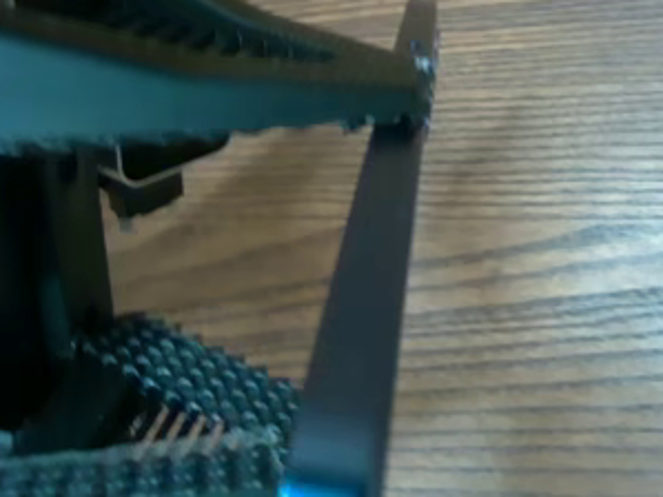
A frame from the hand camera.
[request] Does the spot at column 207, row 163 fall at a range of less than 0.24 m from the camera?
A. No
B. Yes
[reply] A
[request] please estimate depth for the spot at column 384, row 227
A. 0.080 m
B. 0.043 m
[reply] A
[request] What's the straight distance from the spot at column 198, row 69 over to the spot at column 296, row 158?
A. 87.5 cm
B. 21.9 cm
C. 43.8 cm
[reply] B
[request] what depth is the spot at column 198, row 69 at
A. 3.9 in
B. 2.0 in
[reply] A
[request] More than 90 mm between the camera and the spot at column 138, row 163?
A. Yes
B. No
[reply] A
